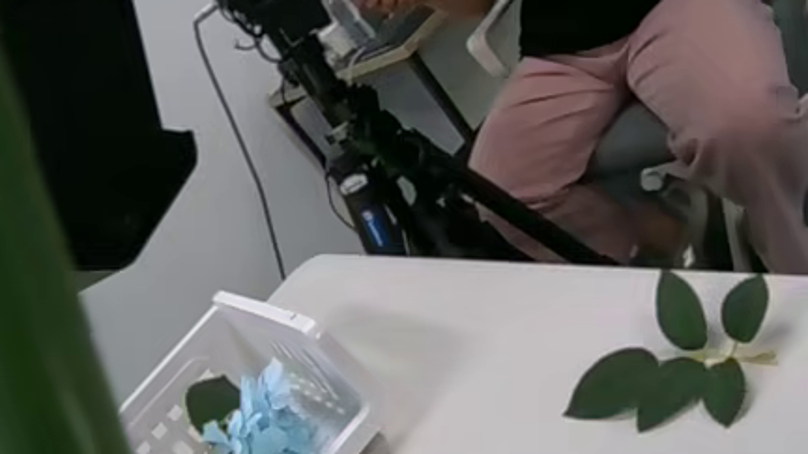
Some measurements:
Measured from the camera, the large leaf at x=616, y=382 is 50 centimetres away.
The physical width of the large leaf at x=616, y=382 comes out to 4 centimetres.
